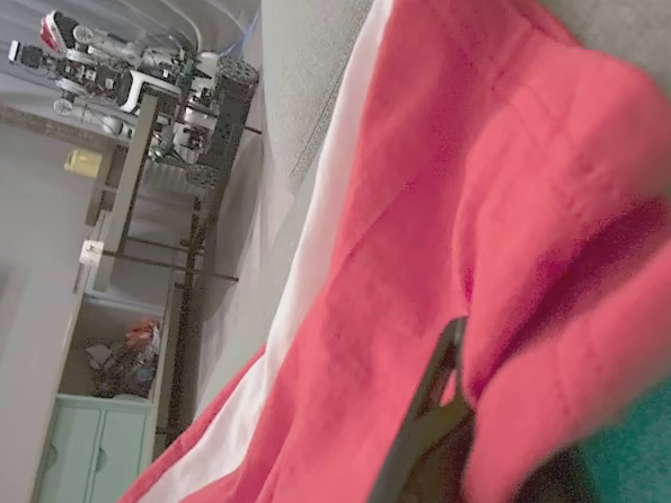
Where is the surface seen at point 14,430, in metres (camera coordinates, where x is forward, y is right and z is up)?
(2.466, -1.229, -0.705)

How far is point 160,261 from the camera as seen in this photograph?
286.9 centimetres

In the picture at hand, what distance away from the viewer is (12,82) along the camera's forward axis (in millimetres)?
3695

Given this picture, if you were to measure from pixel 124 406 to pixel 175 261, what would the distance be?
2.617ft

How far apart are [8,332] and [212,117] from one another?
4.282 feet

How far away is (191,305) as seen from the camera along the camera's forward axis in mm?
3080

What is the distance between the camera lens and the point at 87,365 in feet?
8.94

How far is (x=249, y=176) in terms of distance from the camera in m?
2.55

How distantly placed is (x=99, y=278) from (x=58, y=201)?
1225mm

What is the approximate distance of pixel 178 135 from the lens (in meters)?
3.23

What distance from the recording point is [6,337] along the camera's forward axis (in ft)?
8.93

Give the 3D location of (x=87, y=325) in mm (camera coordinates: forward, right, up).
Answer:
(2728, -1051, -329)

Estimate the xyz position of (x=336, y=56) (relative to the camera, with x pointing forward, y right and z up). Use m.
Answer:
(0.514, 0.003, 0.171)

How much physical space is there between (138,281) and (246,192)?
2.151ft

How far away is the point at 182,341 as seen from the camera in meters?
3.07

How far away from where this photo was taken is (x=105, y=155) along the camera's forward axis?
3.24 m

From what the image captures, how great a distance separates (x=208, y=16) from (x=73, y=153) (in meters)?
1.24
